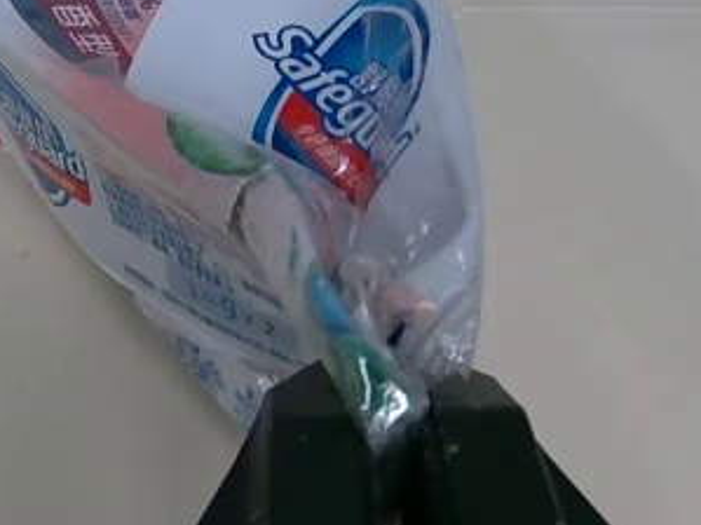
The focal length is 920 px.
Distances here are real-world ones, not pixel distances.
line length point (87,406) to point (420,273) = 6.1 cm
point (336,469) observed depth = 7.0 cm
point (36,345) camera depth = 13.6 cm
